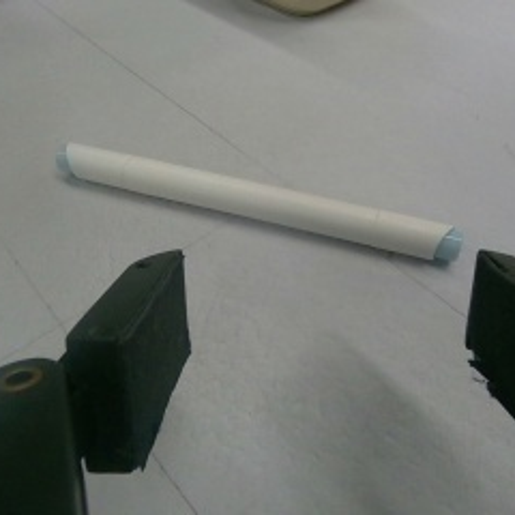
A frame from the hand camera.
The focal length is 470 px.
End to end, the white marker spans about 146 millimeters.
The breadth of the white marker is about 12 millimeters.
